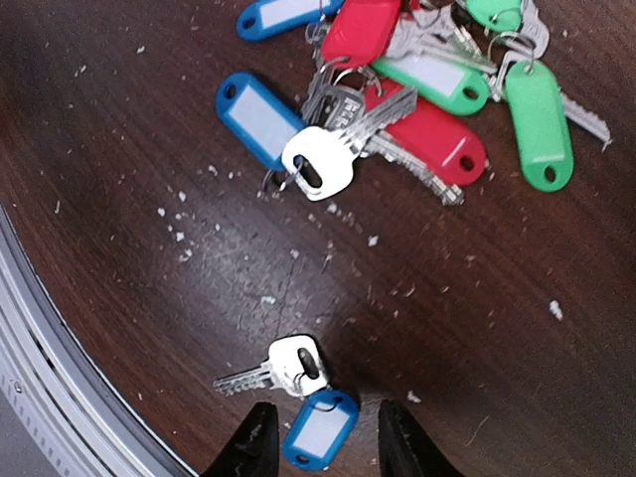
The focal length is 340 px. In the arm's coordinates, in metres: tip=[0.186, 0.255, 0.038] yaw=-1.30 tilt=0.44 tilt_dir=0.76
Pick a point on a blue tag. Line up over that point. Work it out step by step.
Blue tag: at (325, 421)
Where the gripper would land: (344, 376)
Error right in the image ≈ -0.008 m
Error up in the image ≈ -0.020 m
Image right, in the arm's axes = (cos(yaw), sin(yaw)) = (cos(-1.30), sin(-1.30)) = (0.267, -0.964)
Image up, in the arm's axes = (-sin(yaw), cos(yaw)) = (0.964, 0.267)
Move = error right × image right + error up × image up = -0.008 × (0.267, -0.964) + (-0.020) × (0.964, 0.267) = (-0.021, 0.002) m
New position = tip + move = (0.186, 0.255) + (-0.021, 0.002) = (0.165, 0.257) m
Length of the move = √((-0.021)² + 0.002²) = 0.021 m
Lined up already (within 0.02 m)? 0.021 ≥ 0.02, so no
